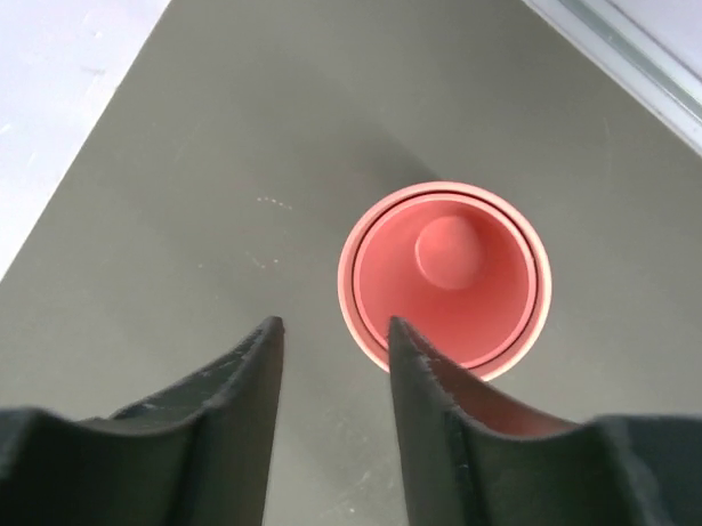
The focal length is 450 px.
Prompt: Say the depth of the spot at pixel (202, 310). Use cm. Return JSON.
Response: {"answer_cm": 36.5}

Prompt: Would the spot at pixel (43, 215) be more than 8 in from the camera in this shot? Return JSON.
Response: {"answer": true}

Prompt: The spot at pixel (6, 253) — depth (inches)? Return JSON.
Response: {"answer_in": 15.9}

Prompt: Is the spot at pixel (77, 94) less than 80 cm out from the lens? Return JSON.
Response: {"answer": true}

